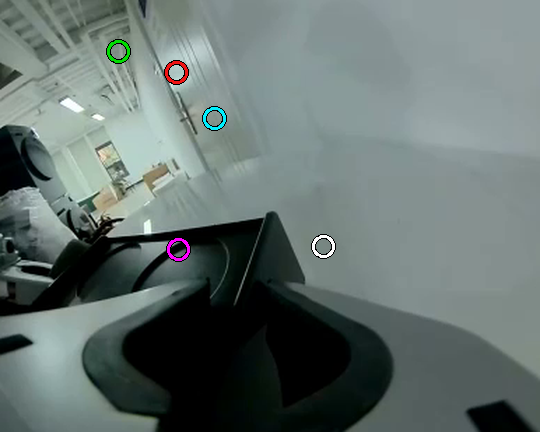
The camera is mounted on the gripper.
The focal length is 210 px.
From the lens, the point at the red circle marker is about 1038 mm away.
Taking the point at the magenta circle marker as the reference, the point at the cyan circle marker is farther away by 811 mm.
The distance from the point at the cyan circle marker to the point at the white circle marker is 958 mm.
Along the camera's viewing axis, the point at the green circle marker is 1878 mm out.
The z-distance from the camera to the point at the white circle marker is 239 mm.
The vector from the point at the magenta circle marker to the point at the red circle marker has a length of 1369 mm.
